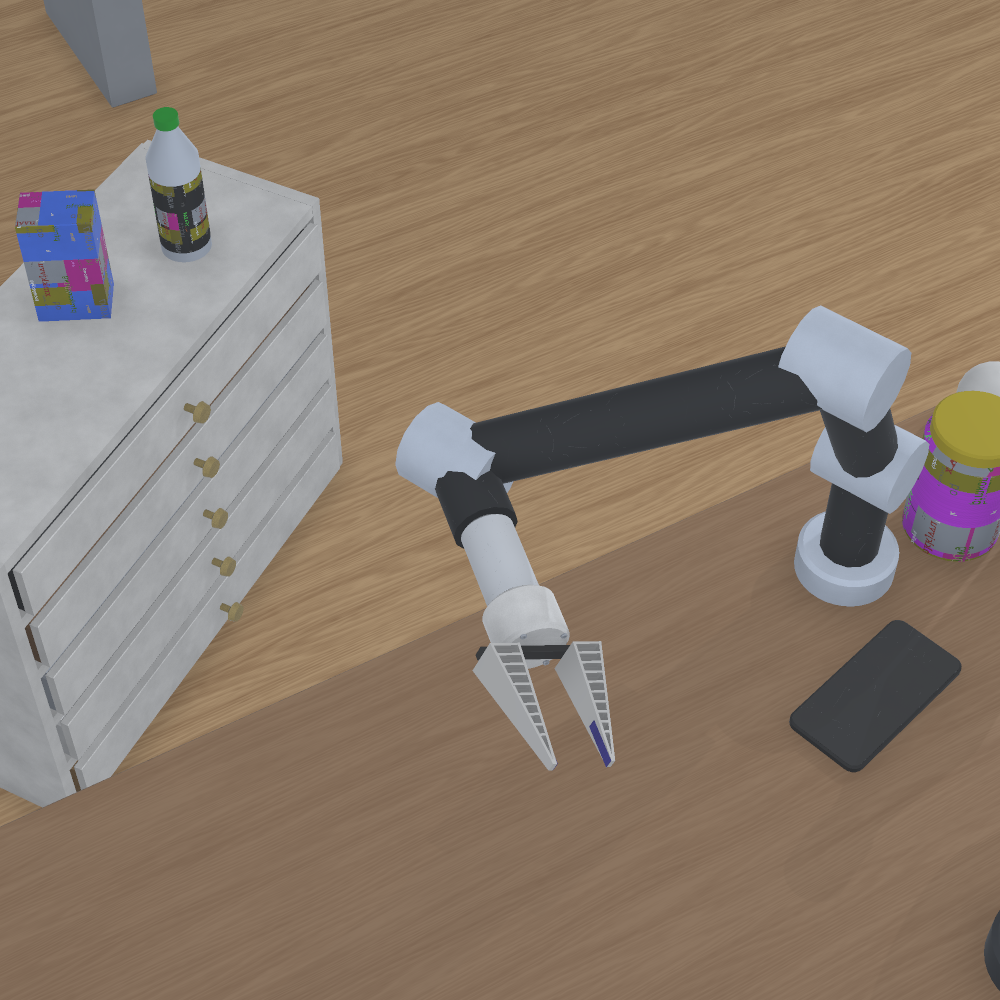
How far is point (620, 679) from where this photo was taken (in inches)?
61.51

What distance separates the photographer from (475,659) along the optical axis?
5.167 ft

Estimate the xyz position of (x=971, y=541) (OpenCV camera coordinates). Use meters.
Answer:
(0.409, 0.036, 1.618)

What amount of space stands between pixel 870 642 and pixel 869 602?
45 millimetres

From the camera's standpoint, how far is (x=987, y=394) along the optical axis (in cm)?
158.7

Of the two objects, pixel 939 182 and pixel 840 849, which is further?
pixel 939 182

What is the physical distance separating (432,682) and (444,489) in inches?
8.35

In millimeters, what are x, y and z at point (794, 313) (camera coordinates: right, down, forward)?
(482, -305, 3053)

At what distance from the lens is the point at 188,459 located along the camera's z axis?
2333 millimetres

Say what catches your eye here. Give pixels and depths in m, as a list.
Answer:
- phone (875, 695): 1.543 m

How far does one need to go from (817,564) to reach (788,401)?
0.294m

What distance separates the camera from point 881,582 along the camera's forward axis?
5.233 feet

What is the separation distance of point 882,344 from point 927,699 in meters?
0.364

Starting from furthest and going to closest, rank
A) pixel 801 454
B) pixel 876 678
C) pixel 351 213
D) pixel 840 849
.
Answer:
pixel 351 213, pixel 801 454, pixel 876 678, pixel 840 849

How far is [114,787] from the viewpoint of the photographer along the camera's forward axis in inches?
58.73

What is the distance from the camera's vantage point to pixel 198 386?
2.289 m

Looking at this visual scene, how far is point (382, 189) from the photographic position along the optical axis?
127.95 inches

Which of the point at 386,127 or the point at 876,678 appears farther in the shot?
the point at 386,127
